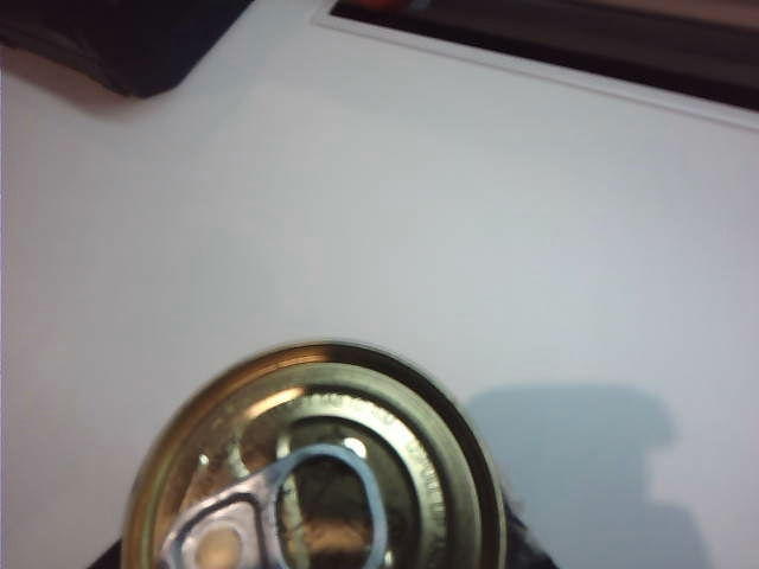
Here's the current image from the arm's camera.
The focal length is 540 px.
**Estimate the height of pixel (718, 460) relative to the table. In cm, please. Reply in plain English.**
Its height is 0.0 cm.

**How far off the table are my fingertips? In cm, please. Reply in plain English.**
I'd estimate 20.6 cm.

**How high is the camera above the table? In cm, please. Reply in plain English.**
It's 30.1 cm up.

